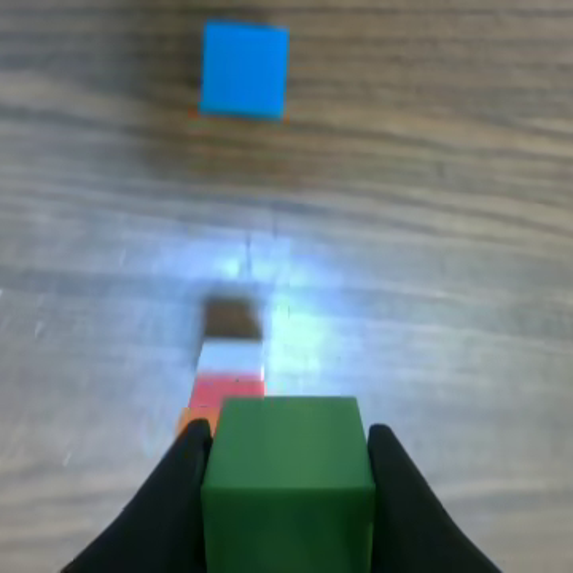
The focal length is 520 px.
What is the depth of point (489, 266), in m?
0.216
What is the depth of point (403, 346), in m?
0.225
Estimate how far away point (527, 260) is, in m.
0.216
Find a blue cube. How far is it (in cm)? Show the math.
Location: (245, 46)
Endpoints: (204, 66), (285, 73)
Size in the image = √((285 - 204)² + (73 - 66)²) = 81 px
Real size ≈ 2.5 cm
Depth = focal length · real size / size in the image = 520 · 2.5 / 81 = 16.0 cm
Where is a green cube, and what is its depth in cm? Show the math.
Location: (287, 487)
Endpoints: (202, 484), (373, 484)
Size in the image = 373 - 202 = 171 px
Real size ≈ 2.6 cm
Depth = focal length · real size / size in the image = 520 · 2.6 / 171 = 7.9 cm
